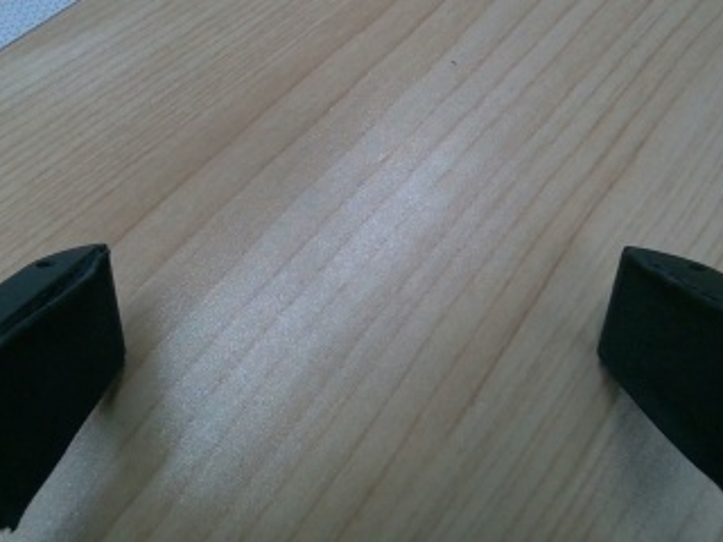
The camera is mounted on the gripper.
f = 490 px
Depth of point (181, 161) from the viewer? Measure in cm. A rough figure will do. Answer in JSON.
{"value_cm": 11}
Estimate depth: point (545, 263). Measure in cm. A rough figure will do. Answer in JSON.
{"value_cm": 11}
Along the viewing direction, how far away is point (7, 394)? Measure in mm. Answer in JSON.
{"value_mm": 57}
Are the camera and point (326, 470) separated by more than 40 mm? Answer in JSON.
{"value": true}
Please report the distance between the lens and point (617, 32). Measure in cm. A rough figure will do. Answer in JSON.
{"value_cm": 14}
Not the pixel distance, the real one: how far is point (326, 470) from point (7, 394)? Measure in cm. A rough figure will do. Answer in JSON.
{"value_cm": 5}
